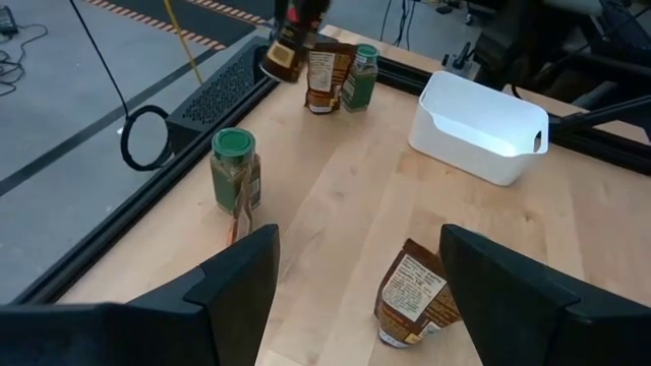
**Question:** Horizontally, relative to the brown packet at <417, 310>, is the green-lidded jar at <234, 159> left or right in the picture?
**Answer:** left

**Question:** The green-lidded jar at <234, 159> doesn't move. Which direction in the frame, up or down, does the brown packet at <417, 310> have to travel to reach it?
**Answer:** up

